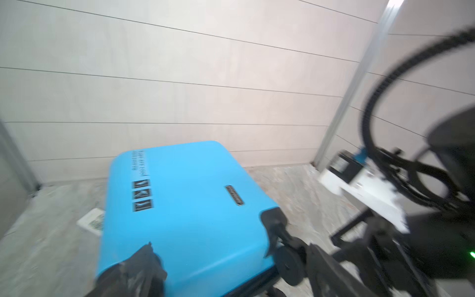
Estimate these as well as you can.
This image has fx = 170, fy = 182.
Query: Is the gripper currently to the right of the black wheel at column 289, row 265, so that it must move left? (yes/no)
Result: no
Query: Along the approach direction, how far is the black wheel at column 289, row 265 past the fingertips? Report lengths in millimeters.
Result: The approach-axis offset between the TCP and the black wheel at column 289, row 265 is 110 mm.
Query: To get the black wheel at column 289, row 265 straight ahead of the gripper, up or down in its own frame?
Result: For pointing at the black wheel at column 289, row 265, the required vertical shift in the gripper frame is down.
